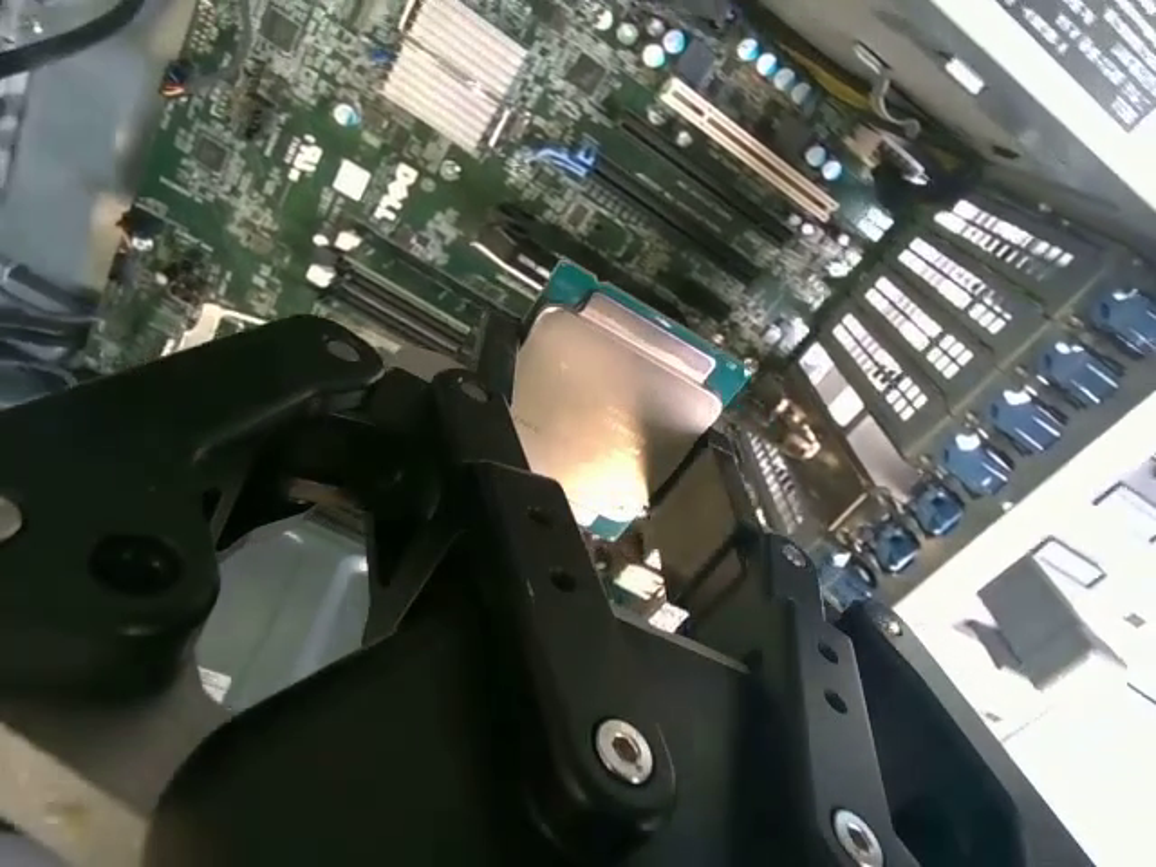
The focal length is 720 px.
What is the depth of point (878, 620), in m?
0.110
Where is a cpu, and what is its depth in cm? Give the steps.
Pixel: (604, 405)
Edges: (515, 356), (681, 456)
Size in the image = √((681 − 515)² + (456 − 356)²) = 194 px
True size ≈ 4.0 cm
Distance = focal length × true size / size in the image = 720 × 4.0 / 194 = 14.8 cm
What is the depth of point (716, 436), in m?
0.149
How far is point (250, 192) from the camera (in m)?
0.303
